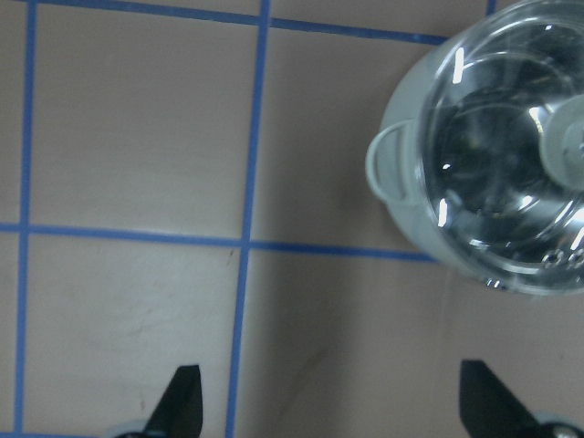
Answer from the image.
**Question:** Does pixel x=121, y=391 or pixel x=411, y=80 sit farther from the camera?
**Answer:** pixel x=121, y=391

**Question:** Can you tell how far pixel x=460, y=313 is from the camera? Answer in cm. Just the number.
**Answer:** 49.5

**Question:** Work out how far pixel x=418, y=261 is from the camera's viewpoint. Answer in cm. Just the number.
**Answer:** 48.5

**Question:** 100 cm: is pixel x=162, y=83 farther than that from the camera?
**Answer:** no

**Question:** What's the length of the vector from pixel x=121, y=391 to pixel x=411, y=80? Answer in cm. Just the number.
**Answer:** 45.7

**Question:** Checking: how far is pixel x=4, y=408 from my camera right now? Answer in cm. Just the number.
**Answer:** 47.7

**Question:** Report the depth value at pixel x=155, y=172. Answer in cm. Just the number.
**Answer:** 45.8

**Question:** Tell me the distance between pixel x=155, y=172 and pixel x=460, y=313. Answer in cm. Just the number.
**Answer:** 38.3

